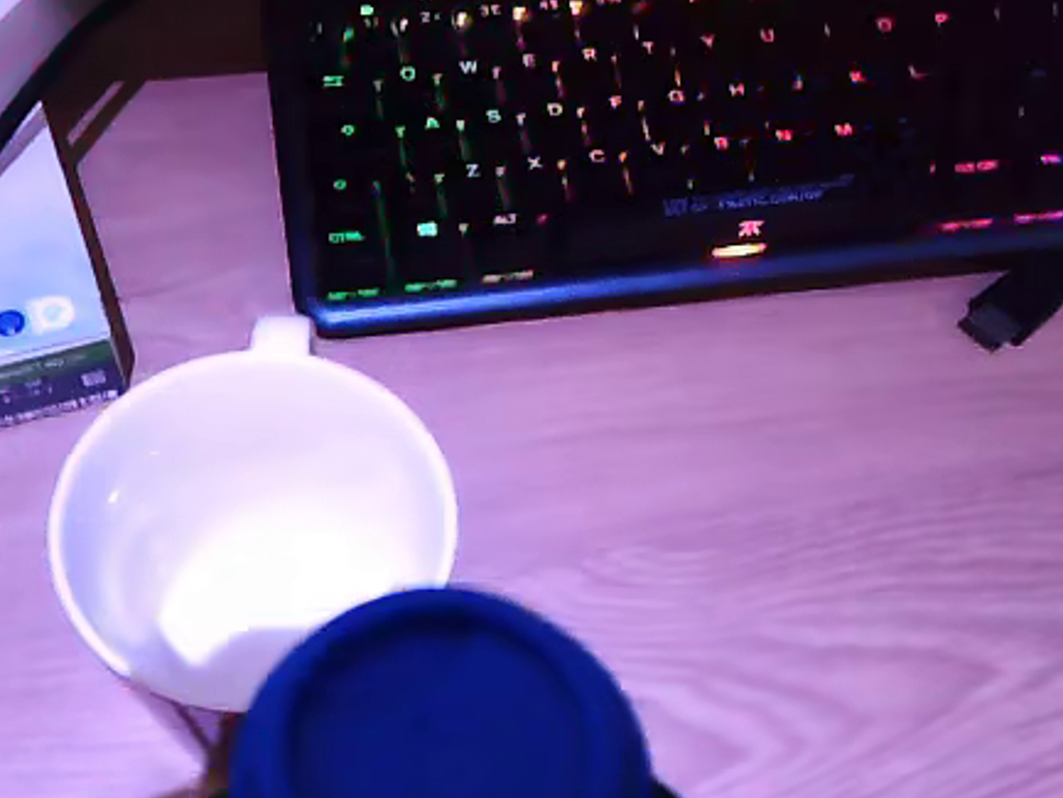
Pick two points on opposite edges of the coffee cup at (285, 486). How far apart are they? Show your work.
True size ≈ 8.2 cm
Opposite edges: (72, 623), (409, 408)
Apparent size = √((409 − 72)² + (623 − 408)²) = 400 px
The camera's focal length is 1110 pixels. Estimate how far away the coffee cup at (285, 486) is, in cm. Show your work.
Depth = focal length × true size / apparent size = 1110 × 8.2 / 400 = 22.8 cm
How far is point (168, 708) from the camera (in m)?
0.284
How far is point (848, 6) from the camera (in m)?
0.363
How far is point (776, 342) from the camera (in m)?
0.345
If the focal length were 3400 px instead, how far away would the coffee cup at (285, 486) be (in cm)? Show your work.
Depth = focal length × true size / apparent size = 3400 × 8.2 / 400 = 69.7 cm
